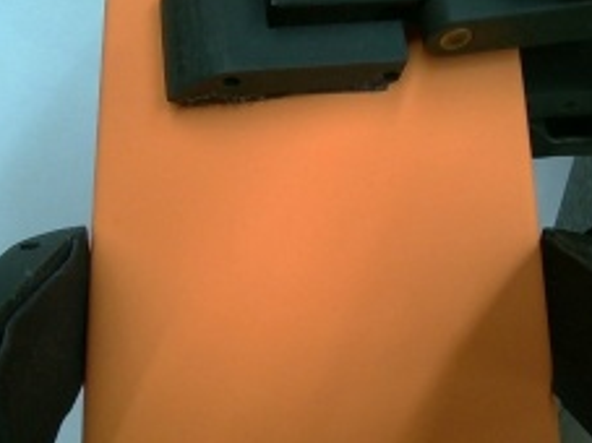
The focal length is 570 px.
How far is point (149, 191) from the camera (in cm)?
9.6
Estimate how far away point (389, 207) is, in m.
0.090
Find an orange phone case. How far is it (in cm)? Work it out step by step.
Pixel: (319, 397)
Edge pixels: (95, 260), (538, 260)
Size in the image = 538 − 95 = 443 px
Actual size ≈ 6.9 cm
Depth = focal length × actual size / size in the image = 570 × 6.9 / 443 = 8.9 cm
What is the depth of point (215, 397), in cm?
8.4
